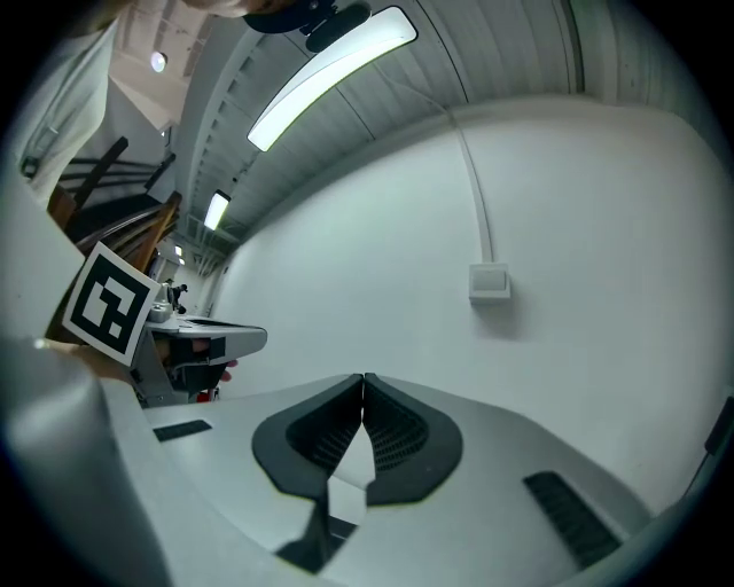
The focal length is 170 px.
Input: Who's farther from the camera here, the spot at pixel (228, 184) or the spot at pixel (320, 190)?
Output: The spot at pixel (228, 184).
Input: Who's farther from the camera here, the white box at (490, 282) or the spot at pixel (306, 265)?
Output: The spot at pixel (306, 265).
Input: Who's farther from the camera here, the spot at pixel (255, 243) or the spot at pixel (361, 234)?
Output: The spot at pixel (255, 243).
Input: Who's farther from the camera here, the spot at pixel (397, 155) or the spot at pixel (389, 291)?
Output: The spot at pixel (397, 155).
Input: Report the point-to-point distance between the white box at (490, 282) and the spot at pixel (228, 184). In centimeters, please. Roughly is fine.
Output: Approximately 274 centimetres.
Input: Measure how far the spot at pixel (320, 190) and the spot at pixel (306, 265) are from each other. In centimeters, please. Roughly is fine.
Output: Approximately 71 centimetres.
